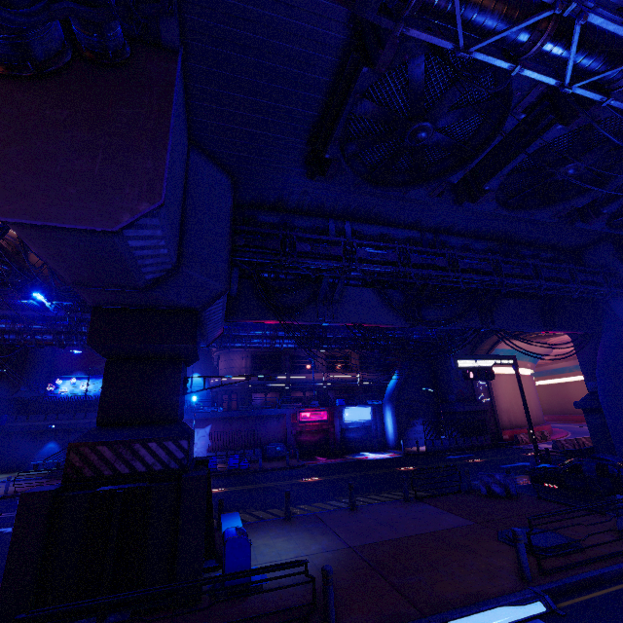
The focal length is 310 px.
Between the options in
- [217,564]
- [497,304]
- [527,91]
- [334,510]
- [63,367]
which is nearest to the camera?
[527,91]

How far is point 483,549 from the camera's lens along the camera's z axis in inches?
364

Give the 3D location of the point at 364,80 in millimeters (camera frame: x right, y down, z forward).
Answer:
(1252, -5456, 7352)

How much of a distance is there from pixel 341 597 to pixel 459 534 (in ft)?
17.5

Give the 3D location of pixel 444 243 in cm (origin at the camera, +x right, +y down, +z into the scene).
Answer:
(696, -355, 1633)

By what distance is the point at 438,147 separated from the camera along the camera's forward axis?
959cm

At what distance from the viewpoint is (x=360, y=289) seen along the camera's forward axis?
16.6 m

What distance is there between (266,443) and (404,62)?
31.7 meters

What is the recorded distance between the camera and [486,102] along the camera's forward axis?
8.41 meters

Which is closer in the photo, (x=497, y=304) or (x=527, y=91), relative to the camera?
(x=527, y=91)

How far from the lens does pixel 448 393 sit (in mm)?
35062

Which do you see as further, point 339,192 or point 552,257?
point 552,257

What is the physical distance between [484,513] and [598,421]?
15209mm

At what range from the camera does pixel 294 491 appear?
18219 millimetres

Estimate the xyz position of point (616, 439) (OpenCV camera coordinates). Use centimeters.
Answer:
(1762, 739, 1798)

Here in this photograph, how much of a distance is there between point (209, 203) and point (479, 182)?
9856 mm

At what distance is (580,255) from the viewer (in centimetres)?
1884

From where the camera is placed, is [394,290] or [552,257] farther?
[552,257]

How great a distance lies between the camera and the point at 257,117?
945cm

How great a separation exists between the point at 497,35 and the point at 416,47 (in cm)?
206

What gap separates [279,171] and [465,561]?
13.6 meters

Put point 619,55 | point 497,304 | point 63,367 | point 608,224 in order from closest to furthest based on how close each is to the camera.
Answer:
point 619,55 → point 608,224 → point 497,304 → point 63,367

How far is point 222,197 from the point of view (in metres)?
11.0
